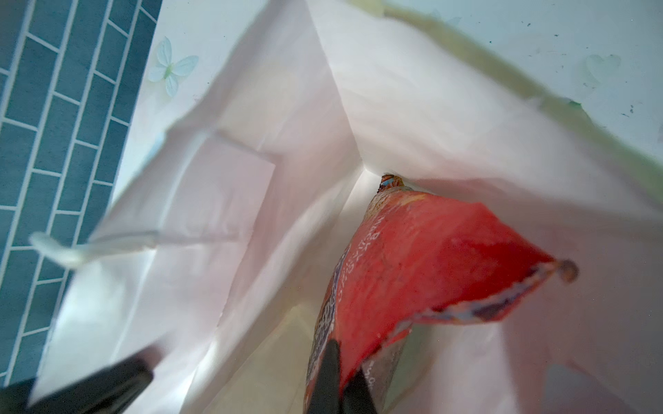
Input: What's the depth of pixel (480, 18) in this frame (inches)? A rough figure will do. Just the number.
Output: 13
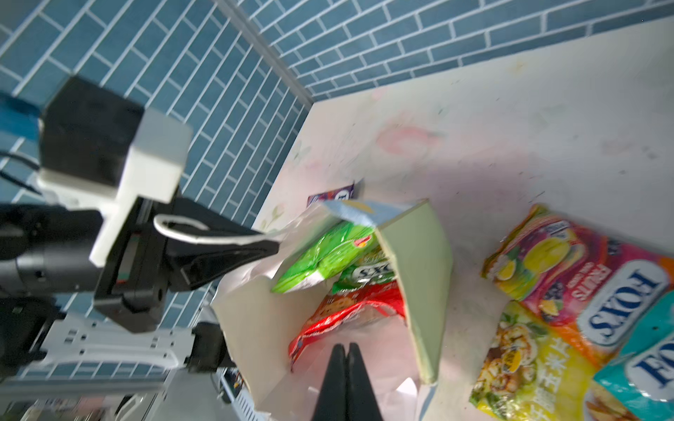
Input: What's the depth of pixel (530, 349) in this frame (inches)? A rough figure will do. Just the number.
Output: 11
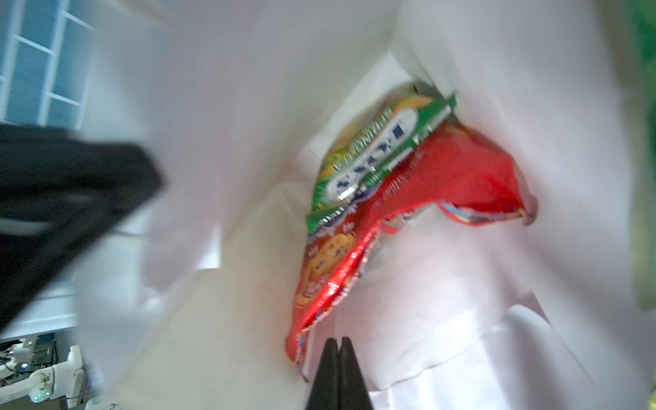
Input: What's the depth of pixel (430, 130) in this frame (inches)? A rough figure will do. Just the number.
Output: 6
